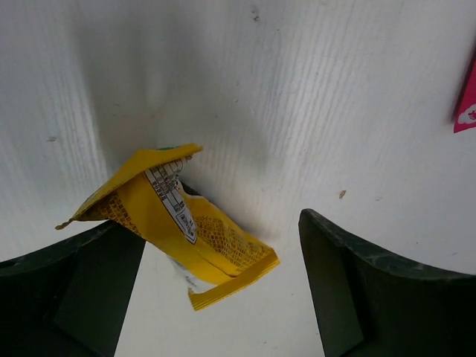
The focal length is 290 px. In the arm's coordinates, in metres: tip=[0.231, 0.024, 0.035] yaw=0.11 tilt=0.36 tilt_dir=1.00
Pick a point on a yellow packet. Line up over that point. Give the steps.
Yellow packet: pixel (220, 259)
Where the gripper would land: (218, 203)
Error right in the image ≈ -0.004 m
Error up in the image ≈ -0.019 m
Image right, in the arm's axes = (cos(yaw), sin(yaw)) = (cos(0.11), sin(0.11)) = (0.994, 0.110)
Image up, in the arm's axes = (-sin(yaw), cos(yaw)) = (-0.110, 0.994)
Move = error right * image right + error up * image up = -0.004 * (0.994, 0.110) + (-0.019) * (-0.110, 0.994) = (-0.002, -0.019) m
Target = tip + move = (0.231, 0.024) + (-0.002, -0.019) = (0.229, 0.005) m
Length of the move = sqrt((-0.002)^2 + (-0.019)^2) = 0.019 m
Lined up to begin with (within 0.02 m)? 0.019 < 0.02, so yes
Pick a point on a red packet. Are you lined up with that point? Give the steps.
Red packet: pixel (465, 122)
Where the gripper would land: (218, 203)
Error right in the image ≈ 0.142 m
Error up in the image ≈ 0.033 m
Image right, in the arm's axes = (cos(yaw), sin(yaw)) = (cos(0.11), sin(0.11)) = (0.994, 0.110)
Image up, in the arm's axes = (-sin(yaw), cos(yaw)) = (-0.110, 0.994)
Move = error right * image right + error up * image up = 0.142 * (0.994, 0.110) + 0.033 * (-0.110, 0.994) = (0.138, 0.048) m
Target = tip + move = (0.231, 0.024) + (0.138, 0.048) = (0.369, 0.072) m
Length of the move = sqrt(0.138^2 + 0.048^2) = 0.146 m
Lined up (within 0.02 m)? 0.146 >= 0.02, so no
